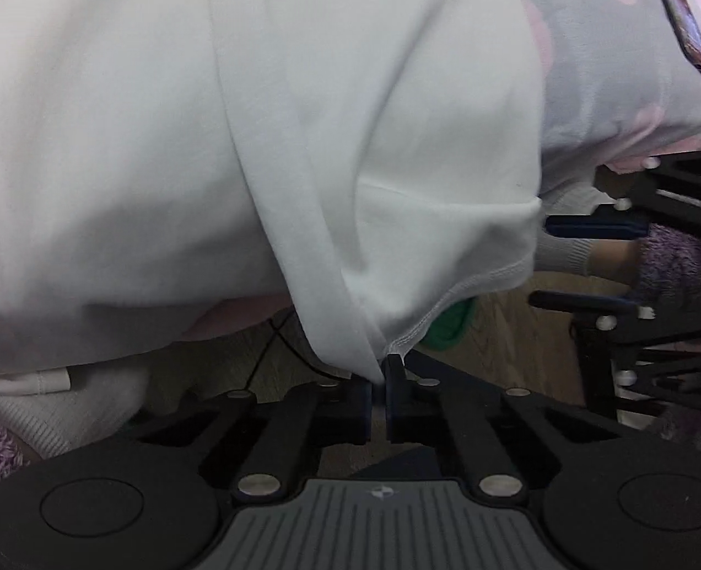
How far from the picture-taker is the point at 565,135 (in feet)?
0.65

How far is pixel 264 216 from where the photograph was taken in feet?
0.33

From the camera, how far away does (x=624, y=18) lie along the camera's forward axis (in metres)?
0.19

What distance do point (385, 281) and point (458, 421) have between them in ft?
0.18

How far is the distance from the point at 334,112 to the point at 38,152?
0.09 meters

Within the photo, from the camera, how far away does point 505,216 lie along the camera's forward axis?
0.438ft

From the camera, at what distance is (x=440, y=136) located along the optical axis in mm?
127

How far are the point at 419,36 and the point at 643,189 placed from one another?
0.18 m

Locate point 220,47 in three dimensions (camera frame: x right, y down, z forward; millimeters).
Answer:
(-38, -65, 97)

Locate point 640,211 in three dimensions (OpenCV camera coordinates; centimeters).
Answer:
(17.5, -4.3, 20.1)

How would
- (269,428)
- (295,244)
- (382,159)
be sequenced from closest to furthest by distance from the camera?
(269,428) < (295,244) < (382,159)

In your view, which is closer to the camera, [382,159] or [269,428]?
[269,428]

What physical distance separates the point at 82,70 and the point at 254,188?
0.07 metres

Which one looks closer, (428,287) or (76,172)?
(76,172)

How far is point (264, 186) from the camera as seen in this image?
0.10 m

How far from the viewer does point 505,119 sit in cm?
13.4

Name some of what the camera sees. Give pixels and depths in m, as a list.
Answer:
- bed [626, 81]: 0.193 m

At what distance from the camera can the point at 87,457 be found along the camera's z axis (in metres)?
0.06
